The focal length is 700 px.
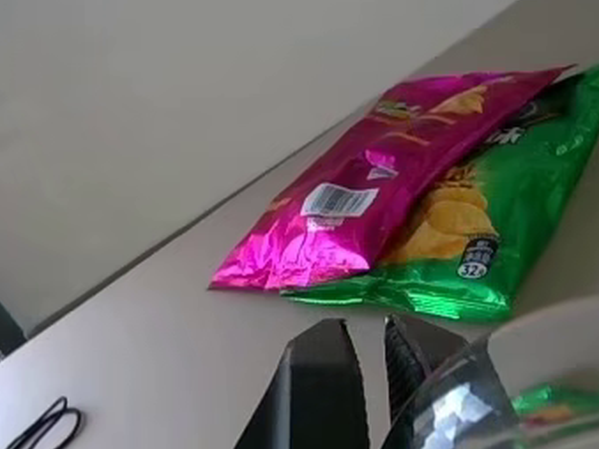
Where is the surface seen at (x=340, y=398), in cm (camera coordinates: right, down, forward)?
(0.4, 1.8, 6.9)

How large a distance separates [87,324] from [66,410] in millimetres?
90

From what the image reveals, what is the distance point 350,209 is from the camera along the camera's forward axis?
0.355 meters

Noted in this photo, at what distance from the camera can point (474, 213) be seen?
32.0 centimetres

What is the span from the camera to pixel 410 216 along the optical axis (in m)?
0.346

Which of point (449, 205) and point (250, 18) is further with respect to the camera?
point (250, 18)

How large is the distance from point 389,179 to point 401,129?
0.143 feet

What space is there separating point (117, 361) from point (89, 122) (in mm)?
279

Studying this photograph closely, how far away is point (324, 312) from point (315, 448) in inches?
11.73

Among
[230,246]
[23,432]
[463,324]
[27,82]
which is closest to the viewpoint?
[463,324]

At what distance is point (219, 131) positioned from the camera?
667 mm

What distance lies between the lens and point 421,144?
0.369m

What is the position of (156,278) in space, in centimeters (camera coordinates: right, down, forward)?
(-9.9, 3.7, 48.0)

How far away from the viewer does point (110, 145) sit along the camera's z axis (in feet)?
2.047

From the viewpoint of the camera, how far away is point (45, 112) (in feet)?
1.973

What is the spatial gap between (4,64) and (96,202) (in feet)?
0.442

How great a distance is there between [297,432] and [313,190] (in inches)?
12.66

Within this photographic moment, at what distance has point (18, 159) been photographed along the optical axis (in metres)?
0.595

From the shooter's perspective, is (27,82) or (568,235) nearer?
(568,235)

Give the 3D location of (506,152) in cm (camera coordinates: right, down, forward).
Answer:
(10.4, -3.6, 35.5)

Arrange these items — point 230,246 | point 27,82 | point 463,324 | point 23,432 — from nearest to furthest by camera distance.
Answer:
point 463,324 < point 23,432 < point 230,246 < point 27,82

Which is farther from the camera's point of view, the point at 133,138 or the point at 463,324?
the point at 133,138

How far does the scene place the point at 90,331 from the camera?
1.486ft
